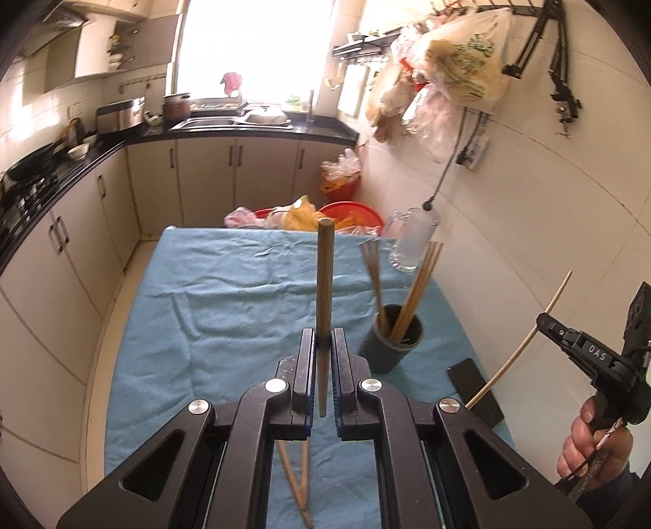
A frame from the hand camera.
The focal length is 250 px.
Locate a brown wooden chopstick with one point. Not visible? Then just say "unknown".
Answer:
x=324, y=281
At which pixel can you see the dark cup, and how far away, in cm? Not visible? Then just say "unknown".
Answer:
x=392, y=348, 33.9 centimetres
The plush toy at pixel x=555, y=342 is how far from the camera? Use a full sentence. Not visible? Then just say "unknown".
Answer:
unknown
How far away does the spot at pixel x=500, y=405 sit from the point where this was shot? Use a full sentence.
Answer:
In camera coordinates, the spot at pixel x=500, y=405 has a depth of 46.1 centimetres.
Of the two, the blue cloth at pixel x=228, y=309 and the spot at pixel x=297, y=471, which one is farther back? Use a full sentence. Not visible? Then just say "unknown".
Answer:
In terms of distance to the camera, between the blue cloth at pixel x=228, y=309 and the spot at pixel x=297, y=471 the larger belongs to the blue cloth at pixel x=228, y=309.
